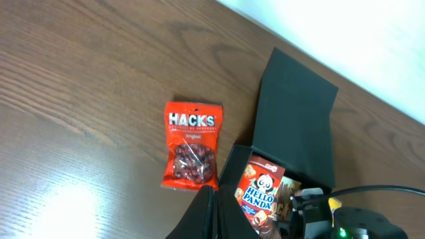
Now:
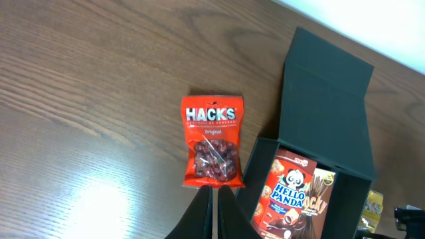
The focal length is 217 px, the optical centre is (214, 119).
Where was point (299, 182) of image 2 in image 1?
[268, 186]
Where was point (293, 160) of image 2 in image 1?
[264, 165]
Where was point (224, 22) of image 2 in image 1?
[210, 37]
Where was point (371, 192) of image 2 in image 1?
[331, 199]
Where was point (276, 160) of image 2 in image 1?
[249, 165]
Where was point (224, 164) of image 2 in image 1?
[202, 167]
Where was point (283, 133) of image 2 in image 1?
[256, 141]
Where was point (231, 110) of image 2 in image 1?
[211, 117]
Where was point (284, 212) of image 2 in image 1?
[254, 213]
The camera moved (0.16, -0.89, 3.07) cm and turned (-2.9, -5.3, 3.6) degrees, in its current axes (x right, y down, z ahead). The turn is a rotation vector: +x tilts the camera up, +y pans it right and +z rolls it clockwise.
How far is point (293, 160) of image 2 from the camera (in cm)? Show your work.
Match in image 1: (264, 165)
Lens distortion: small
Corrected for the turn = (264, 165) rotated by (2.9, 5.3, -3.6) degrees = (288, 151)
Parallax in y = 151 − 160 = -9 px, too small to triangulate
Depth by eye ≈ 33.7 cm
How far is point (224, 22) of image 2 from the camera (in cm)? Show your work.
Match in image 1: (210, 37)
Lens distortion: small
Corrected for the turn = (210, 37) rotated by (2.9, 5.3, -3.6) degrees = (225, 24)
Parallax in y = 24 − 22 = 2 px, too small to triangulate
Depth by eye ≈ 40.8 cm
